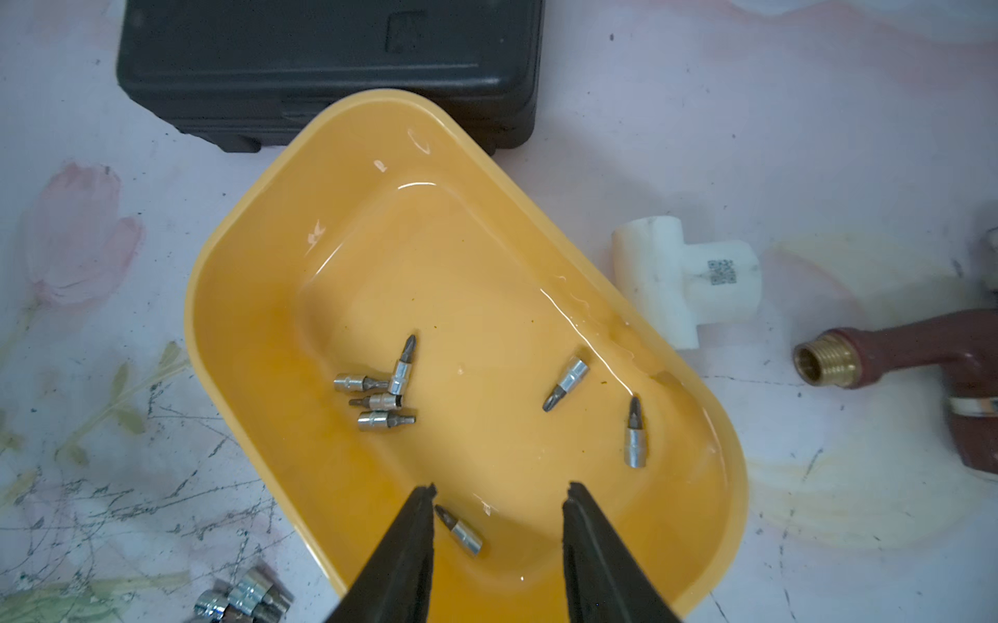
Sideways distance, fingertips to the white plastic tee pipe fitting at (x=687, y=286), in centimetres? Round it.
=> right by 9 cm
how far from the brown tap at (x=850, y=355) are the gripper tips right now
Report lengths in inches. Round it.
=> 7 in
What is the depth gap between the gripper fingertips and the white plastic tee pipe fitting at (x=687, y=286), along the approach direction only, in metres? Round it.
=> 0.08 m
